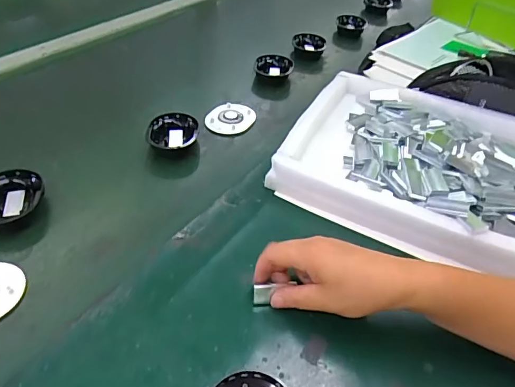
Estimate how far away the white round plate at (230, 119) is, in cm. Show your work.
Edge pixels: (205, 116), (254, 122)
Actual span: about 7.8 cm
Span in pixels = sqrt((254 - 205)^2 + (122 - 116)^2) = 49 px
Focal length: about 420 px
Distance = focal length * actual span / span in pixels = 420 * 7.8 / 49 = 66.9 cm
